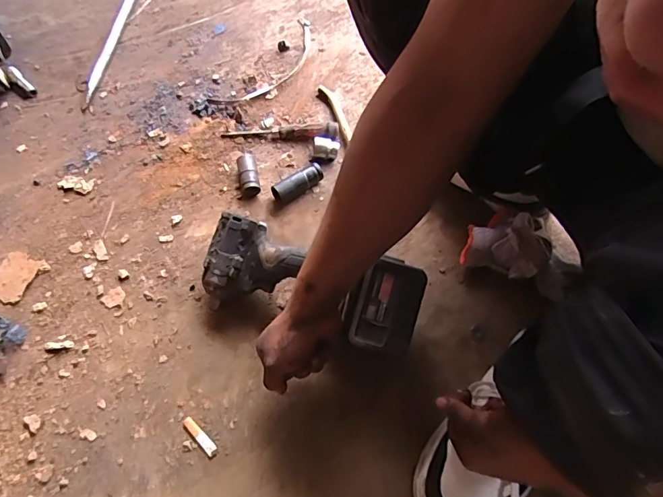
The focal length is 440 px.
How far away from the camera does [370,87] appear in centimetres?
76.9

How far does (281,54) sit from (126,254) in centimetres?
45.4

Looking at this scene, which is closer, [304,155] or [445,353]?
[445,353]

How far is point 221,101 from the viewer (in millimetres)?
733

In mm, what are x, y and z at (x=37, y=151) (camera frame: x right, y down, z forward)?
(-476, -158, 675)

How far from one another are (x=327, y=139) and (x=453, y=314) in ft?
1.051

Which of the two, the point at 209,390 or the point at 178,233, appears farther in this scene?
the point at 178,233

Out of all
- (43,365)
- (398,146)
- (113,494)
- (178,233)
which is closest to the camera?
(398,146)

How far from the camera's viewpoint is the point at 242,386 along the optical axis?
1.760 ft

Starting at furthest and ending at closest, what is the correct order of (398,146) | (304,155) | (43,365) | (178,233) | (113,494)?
(304,155), (178,233), (43,365), (113,494), (398,146)

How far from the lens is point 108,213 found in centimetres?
62.9

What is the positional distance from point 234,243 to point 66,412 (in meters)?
0.283

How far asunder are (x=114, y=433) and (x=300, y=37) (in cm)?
71.2

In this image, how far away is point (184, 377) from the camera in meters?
0.537

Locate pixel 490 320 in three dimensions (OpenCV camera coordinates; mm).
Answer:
(211, 96, 598)

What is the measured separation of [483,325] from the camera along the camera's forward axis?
0.594 metres

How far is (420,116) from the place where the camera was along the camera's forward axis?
341 mm

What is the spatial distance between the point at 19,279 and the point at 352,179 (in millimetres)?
489

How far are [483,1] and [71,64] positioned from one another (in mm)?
757

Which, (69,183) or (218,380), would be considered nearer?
(218,380)

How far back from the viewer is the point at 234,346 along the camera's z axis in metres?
0.558

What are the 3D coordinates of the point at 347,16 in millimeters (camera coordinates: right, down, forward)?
(29, -443, 835)

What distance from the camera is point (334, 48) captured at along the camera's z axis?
0.800m
